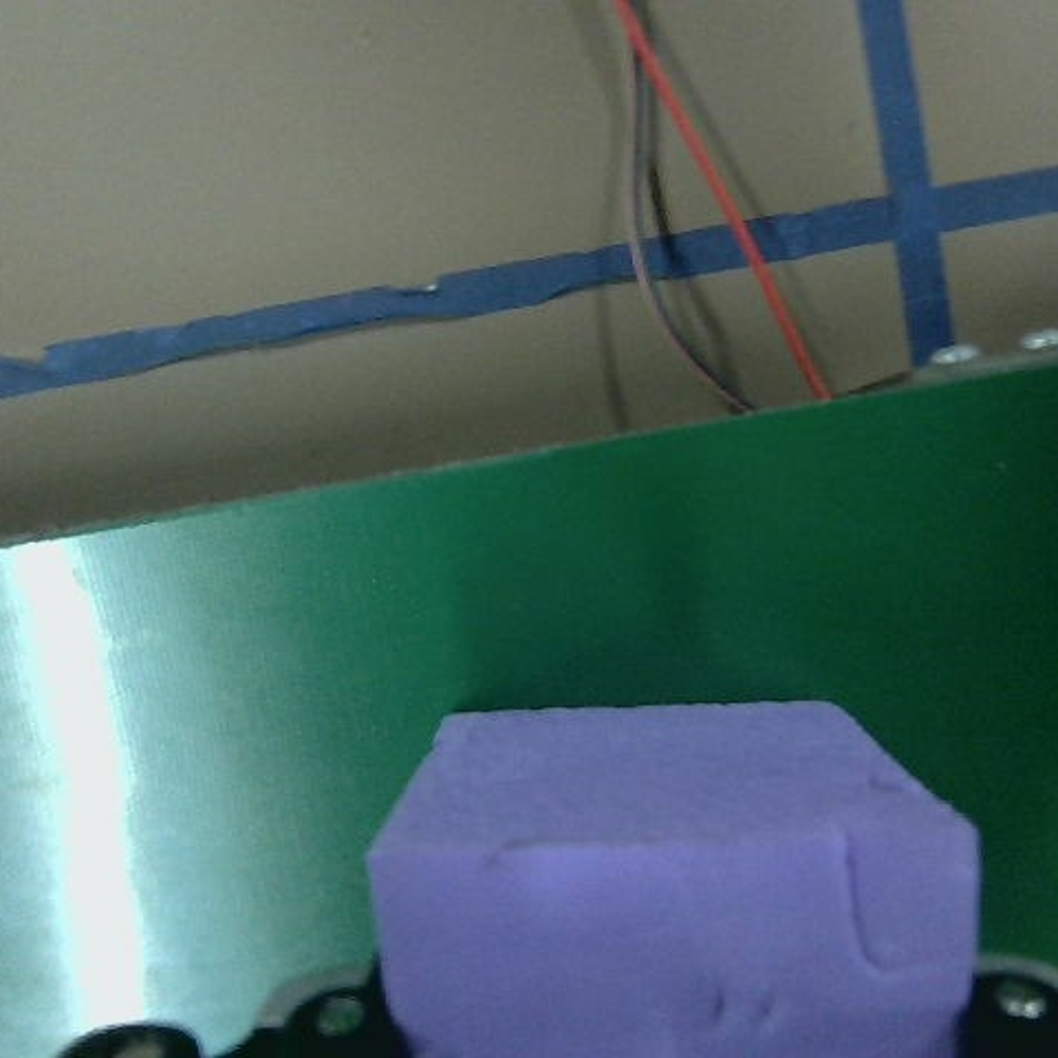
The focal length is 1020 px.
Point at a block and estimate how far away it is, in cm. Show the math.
Location: (675, 884)
Edges: (371, 880), (979, 880)
Size in the image = 979 − 371 = 608 px
True size ≈ 6.7 cm
Depth = focal length × true size ÷ size in the image = 1020 × 6.7 ÷ 608 = 11.2 cm
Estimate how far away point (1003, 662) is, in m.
0.164
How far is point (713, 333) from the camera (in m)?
0.227
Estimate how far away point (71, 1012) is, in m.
0.168
